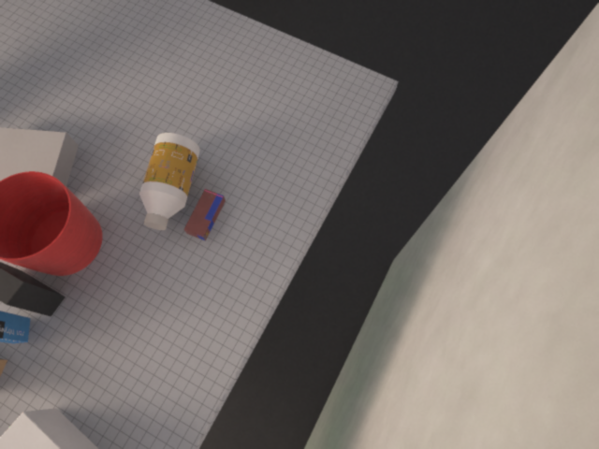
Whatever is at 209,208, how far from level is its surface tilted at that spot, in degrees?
0°.
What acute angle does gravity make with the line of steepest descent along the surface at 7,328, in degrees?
0°.
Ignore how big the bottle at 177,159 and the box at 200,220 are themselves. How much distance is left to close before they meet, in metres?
0.014 metres.
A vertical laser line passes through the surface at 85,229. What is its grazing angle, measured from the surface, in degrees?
4°.
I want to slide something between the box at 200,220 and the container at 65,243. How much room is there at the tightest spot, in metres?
0.119 metres.
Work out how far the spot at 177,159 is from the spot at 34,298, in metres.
0.251 metres.
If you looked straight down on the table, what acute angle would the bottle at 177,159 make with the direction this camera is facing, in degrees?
8°.
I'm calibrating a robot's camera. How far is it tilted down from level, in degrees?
70°.
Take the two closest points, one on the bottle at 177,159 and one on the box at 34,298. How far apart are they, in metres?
0.143 metres.
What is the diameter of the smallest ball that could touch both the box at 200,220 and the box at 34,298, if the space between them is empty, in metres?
0.183 metres.
